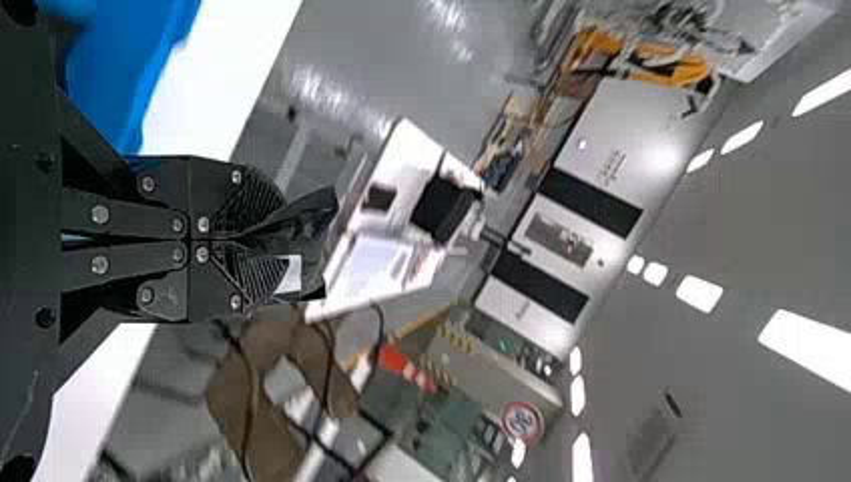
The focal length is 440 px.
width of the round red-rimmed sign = 0.41 m
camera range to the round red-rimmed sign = 4.70 m
